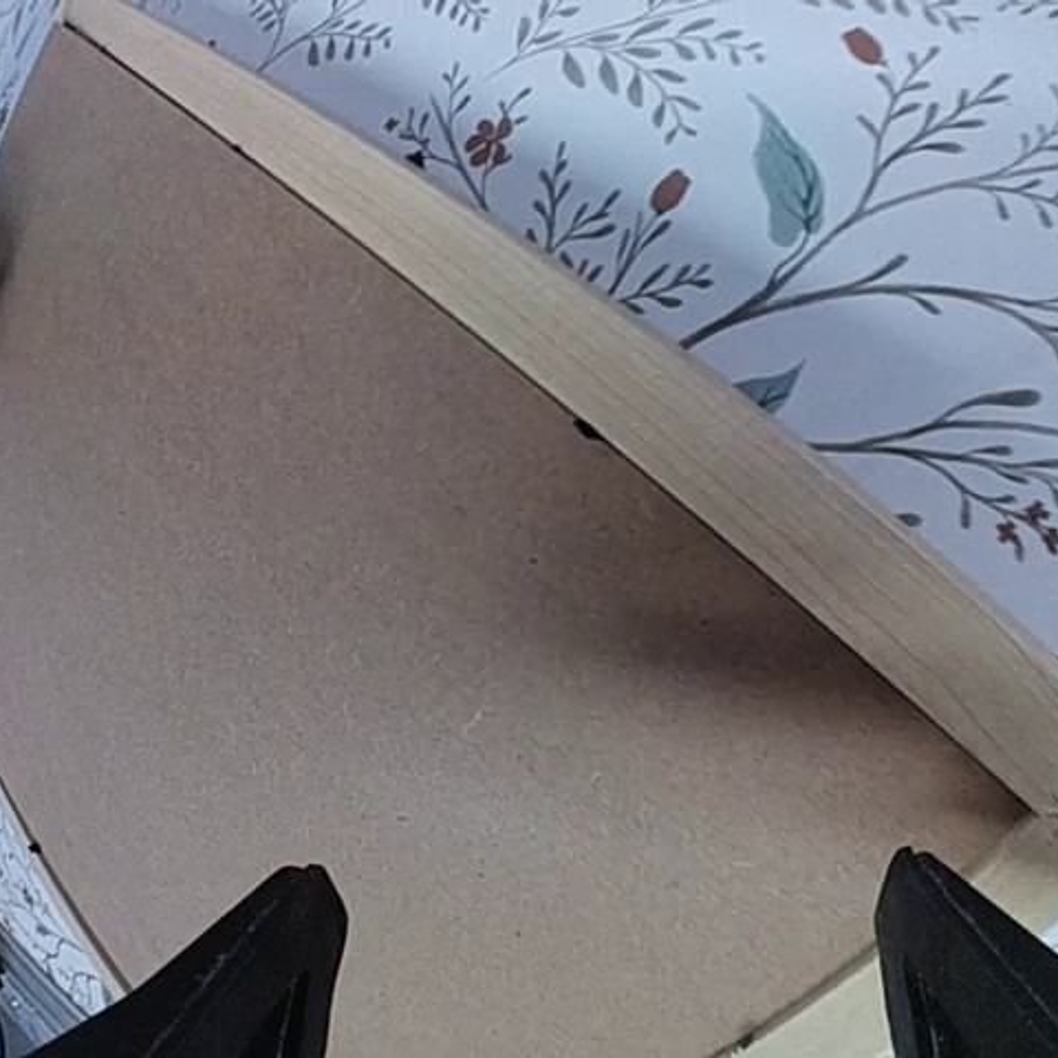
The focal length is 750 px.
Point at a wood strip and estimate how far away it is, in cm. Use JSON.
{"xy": [902, 607], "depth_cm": 11.1}
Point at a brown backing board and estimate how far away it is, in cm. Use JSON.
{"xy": [289, 589], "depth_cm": 16.8}
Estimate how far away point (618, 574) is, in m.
0.134
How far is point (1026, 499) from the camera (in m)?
0.117
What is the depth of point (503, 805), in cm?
14.7
